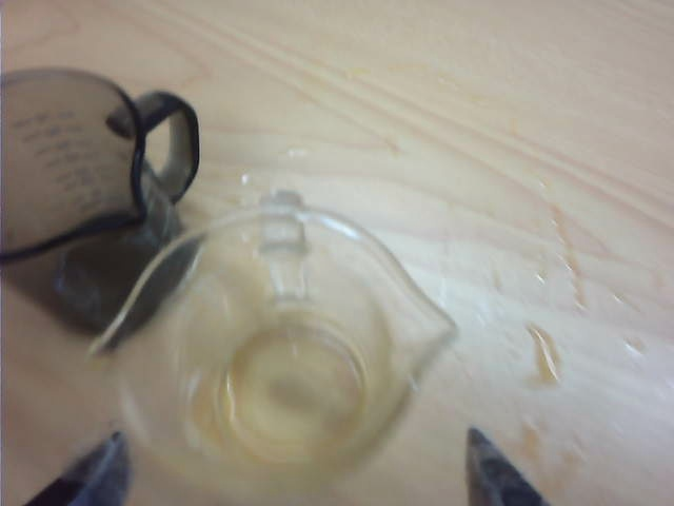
Find the distance between pixel (64, 293) and the camera. Use centimeters. Leave out the unit. 13.4
Work out how far pixel (202, 77) is from the camera's viewpoint. Use centimeters. Leave out the unit. 20.7
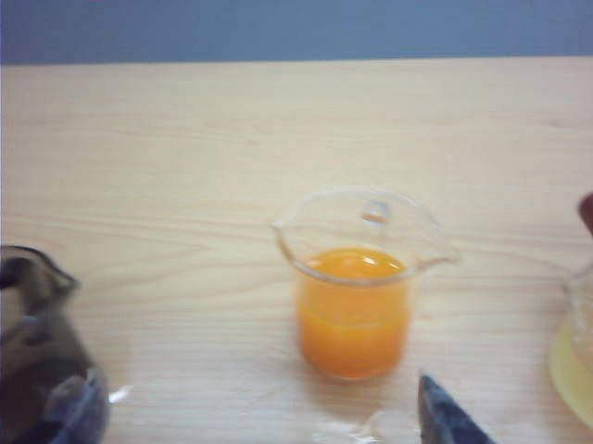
Find the distance between pixel (183, 105) and the camera. Use centimeters. Leave out the unit. 43.1
Work out how far pixel (538, 69) is from the camera's viewpoint. Use centimeters. Leave out the unit. 47.3
